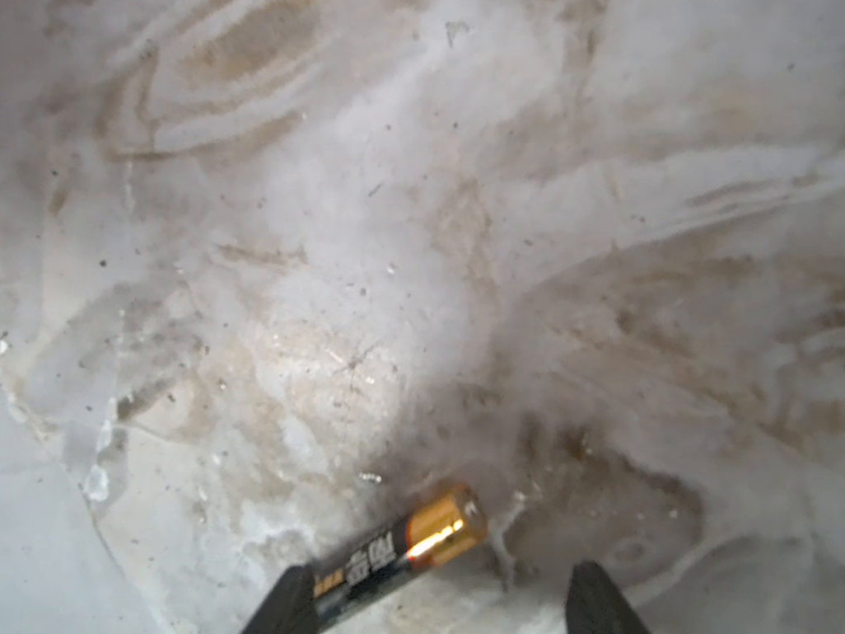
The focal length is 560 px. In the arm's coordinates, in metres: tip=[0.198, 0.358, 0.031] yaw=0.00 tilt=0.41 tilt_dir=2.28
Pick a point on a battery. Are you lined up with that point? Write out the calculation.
Battery: at (399, 552)
Where the gripper would land: (446, 568)
Error right in the picture ≈ -0.009 m
Error up in the picture ≈ 0.002 m
Picture right, in the arm's axes = (cos(yaw), sin(yaw)) = (cos(0.00), sin(0.00)) = (1.000, 0.000)
Picture up, in the arm's axes = (-sin(yaw), cos(yaw)) = (0.000, 1.000)
Move = error right × picture right + error up × picture up = -0.009 × (1.000, 0.000) + 0.002 × (0.000, 1.000) = (-0.009, 0.002) m
Goal = tip + move = (0.198, 0.358) + (-0.009, 0.002) = (0.189, 0.360) m
Length of the move = √((-0.009)² + 0.002²) = 0.009 m
Lined up (within 0.02 m)? 0.009 < 0.02, so yes
